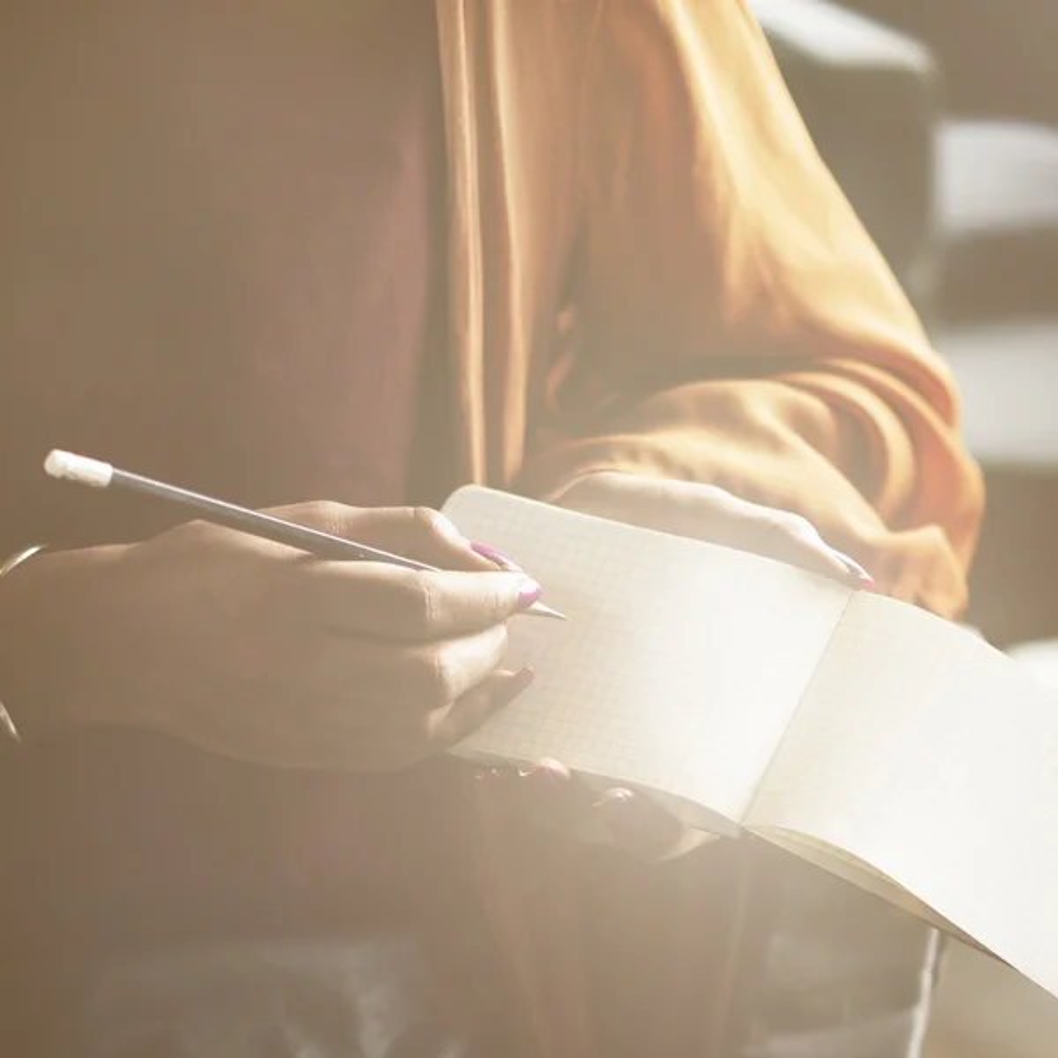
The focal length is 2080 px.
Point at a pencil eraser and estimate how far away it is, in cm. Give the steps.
Pixel: (78, 469)
Edge pixels: (44, 461), (111, 476)
Span in the image = √((111 - 44)² + (476 - 461)²) = 69 px
True span ≈ 2.1 cm
Depth = focal length · true span / span in the image = 2080 · 2.1 / 69 = 63.3 cm
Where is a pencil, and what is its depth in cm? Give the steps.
Pixel: (238, 515)
Edge pixels: (48, 459), (563, 614)
Span in the image = √((563 - 48)² + (614 - 459)²) = 538 px
True span ≈ 16.5 cm
Depth = focal length · true span / span in the image = 2080 · 16.5 / 538 = 63.8 cm
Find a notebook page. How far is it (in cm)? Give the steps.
Pixel: (651, 651)
Edge pixels: (447, 510), (792, 711)
Span in the image = √((792 - 447)² + (711 - 510)²) = 399 px
True span ≈ 12.8 cm
Depth = focal length · true span / span in the image = 2080 · 12.8 / 399 = 66.7 cm
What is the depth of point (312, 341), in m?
0.679
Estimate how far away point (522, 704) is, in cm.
65.9
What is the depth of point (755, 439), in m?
0.728
